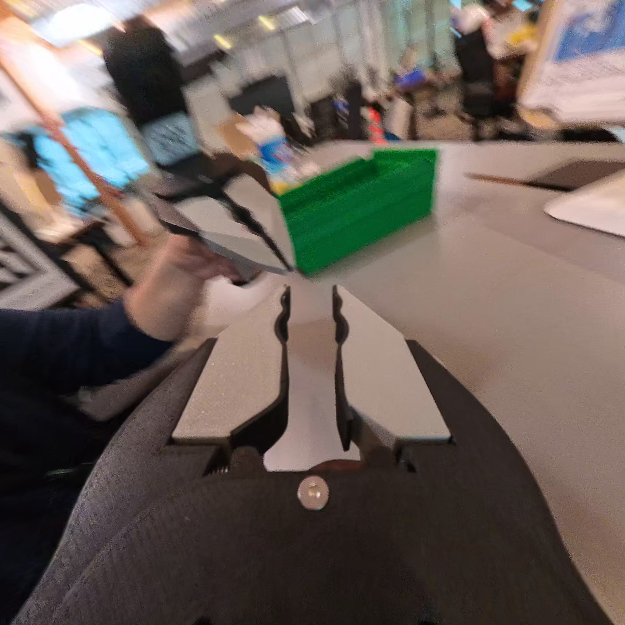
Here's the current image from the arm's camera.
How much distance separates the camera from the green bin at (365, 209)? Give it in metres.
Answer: Roughly 0.415 metres.
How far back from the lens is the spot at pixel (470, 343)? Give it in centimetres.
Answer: Around 24.8 centimetres.
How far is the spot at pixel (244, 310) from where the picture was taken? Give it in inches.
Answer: It's 17.1 inches away.
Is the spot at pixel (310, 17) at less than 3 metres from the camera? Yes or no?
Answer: no
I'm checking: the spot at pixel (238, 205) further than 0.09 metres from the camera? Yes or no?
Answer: yes
